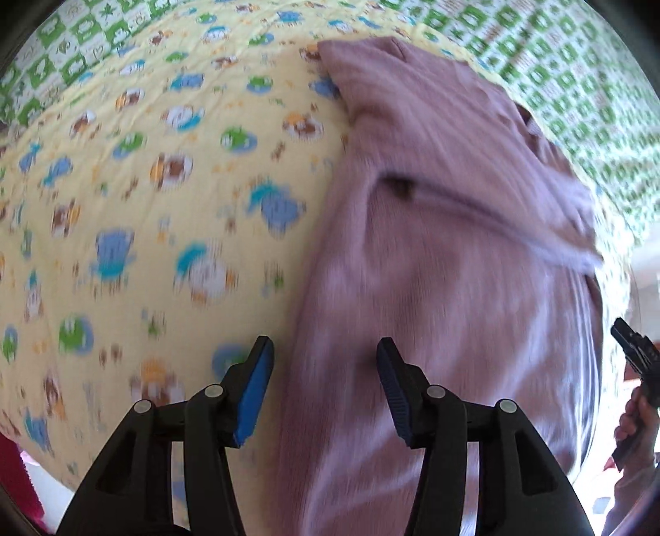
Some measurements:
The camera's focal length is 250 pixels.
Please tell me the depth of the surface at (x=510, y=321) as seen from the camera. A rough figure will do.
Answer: Approximately 17 cm.
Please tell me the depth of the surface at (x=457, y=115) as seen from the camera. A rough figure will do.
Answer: About 18 cm from the camera.
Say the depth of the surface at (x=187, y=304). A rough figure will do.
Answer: Maybe 12 cm.
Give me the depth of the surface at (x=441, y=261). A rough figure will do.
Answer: Estimated at 15 cm.
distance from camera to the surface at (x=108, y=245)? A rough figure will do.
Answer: Approximately 11 cm.
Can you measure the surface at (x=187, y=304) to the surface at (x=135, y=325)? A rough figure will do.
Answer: Looks like 3 cm.
